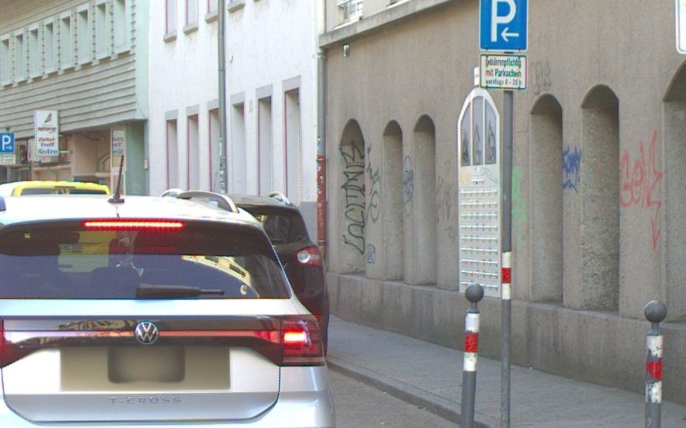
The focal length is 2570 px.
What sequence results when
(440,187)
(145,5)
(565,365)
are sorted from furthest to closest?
(145,5), (440,187), (565,365)

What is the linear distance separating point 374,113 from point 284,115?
258 inches

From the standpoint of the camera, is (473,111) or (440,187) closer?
(473,111)

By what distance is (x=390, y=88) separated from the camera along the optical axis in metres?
30.3

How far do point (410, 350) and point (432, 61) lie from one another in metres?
4.15

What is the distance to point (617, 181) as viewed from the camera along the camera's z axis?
21.0m

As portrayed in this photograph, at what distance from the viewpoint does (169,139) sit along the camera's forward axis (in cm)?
4994

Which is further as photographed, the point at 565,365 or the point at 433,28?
the point at 433,28

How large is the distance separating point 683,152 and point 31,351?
9.71 metres

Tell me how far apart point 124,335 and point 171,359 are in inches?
7.9

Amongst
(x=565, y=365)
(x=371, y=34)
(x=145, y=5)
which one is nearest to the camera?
(x=565, y=365)

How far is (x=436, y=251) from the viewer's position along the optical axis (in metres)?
27.9

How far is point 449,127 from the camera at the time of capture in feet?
91.0

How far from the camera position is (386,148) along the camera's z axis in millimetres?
32258

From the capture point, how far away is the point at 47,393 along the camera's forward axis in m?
9.89

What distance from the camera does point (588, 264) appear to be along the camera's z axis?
70.5ft

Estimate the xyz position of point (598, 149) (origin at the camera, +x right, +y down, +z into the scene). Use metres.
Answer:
(2.11, -0.53, 21.22)

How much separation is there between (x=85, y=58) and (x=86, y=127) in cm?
147

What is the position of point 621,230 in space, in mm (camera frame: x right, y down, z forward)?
(2275, 134, 21042)

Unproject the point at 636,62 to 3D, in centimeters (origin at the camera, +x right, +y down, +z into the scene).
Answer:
(229, -117, 2012)

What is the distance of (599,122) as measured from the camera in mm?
21153

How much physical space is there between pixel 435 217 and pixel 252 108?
12.8m
